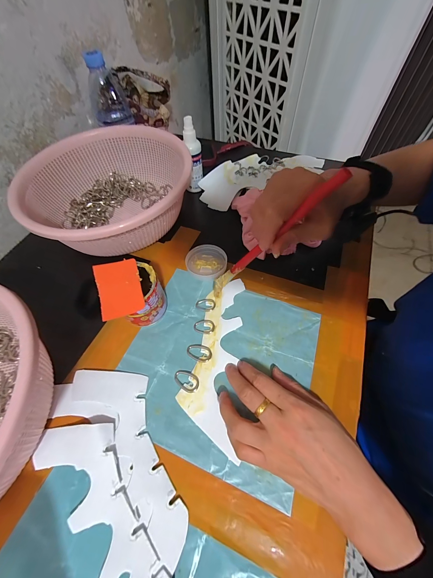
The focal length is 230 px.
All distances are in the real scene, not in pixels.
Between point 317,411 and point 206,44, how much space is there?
1095 millimetres

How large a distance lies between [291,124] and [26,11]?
2.005ft

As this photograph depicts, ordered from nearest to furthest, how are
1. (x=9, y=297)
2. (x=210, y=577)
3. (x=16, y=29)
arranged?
1. (x=210, y=577)
2. (x=9, y=297)
3. (x=16, y=29)

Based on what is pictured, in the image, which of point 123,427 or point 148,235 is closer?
point 123,427

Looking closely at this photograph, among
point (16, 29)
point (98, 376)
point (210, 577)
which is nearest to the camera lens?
point (210, 577)

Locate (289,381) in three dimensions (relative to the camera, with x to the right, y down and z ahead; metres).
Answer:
(0.083, 0.105, 0.271)

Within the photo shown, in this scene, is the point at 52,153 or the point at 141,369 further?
the point at 52,153

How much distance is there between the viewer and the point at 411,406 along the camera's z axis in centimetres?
24.1

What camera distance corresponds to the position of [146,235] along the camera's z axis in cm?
35.0

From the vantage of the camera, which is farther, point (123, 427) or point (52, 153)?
point (52, 153)

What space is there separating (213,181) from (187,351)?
0.335 meters

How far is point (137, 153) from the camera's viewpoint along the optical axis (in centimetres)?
46.1

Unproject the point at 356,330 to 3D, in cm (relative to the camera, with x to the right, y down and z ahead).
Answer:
(18.9, 5.5, 31.7)

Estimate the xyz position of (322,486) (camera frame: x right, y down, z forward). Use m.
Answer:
(0.093, 0.173, 0.210)

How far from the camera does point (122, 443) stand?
258 mm

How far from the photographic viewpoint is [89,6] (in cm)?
41.5

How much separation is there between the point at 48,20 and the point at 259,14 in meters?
0.468

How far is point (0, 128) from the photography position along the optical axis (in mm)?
354

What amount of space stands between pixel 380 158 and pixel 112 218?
448 mm

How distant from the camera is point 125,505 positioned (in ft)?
0.754

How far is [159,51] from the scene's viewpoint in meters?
0.608

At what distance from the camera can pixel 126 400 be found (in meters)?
0.280

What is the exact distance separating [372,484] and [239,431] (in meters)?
0.118
